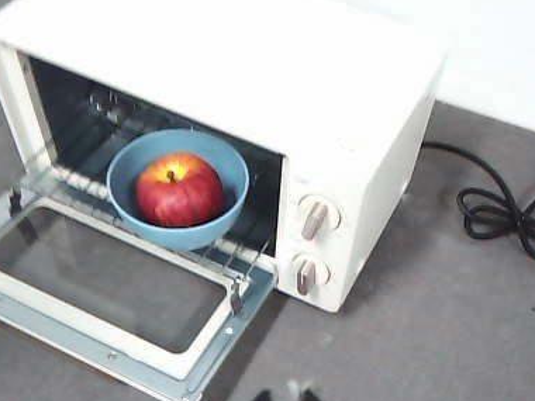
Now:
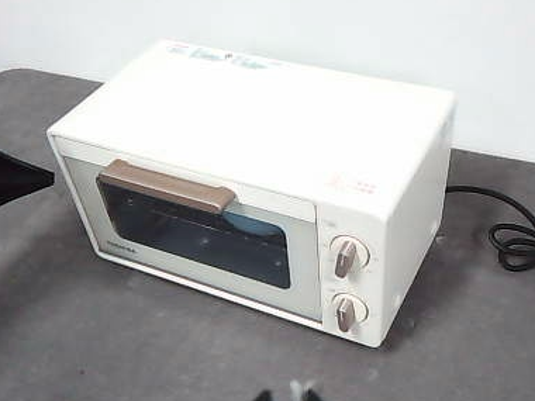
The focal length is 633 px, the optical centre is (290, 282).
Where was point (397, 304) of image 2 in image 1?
[359, 268]
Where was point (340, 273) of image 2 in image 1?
[306, 235]
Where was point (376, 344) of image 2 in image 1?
[334, 308]
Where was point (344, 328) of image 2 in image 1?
[303, 291]
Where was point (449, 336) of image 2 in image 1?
[408, 304]
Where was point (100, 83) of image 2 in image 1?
out of view
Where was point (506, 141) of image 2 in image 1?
[483, 96]
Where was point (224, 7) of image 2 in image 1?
out of view
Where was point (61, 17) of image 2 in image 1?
out of view
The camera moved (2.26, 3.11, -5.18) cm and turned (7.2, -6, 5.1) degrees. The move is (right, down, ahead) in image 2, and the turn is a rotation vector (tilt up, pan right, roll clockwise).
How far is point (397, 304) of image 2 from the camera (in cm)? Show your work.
In image 1: (359, 268)
Lens distortion: small
With the camera's turn undone = (359, 268) rotated by (-7.2, 6, -5.1) degrees = (430, 339)
Parallax in y = 339 - 304 = 35 px
Pixels from centre = 339 - 282 = 57 px
Depth = (focal length * move down - pixels from centre * move ahead) / parallax = (633 * 3.11 - 57 * (-5.18)) / 35 = (1968.63 - (-295.26)) / 35 = 2263.89 / 35 = 64.7 cm
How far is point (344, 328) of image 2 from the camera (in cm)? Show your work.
In image 1: (303, 291)
Lens distortion: small
With the camera's turn undone = (303, 291) rotated by (-7.2, 6, -5.1) degrees = (375, 367)
Parallax in y = 367 - 328 = 39 px
Pixels from centre = 367 - 282 = 85 px
Depth = (focal length * move down - pixels from centre * move ahead) / parallax = (633 * 3.11 - 85 * (-5.18)) / 39 = (1968.63 - (-440.3)) / 39 = 2408.93 / 39 = 61.8 cm
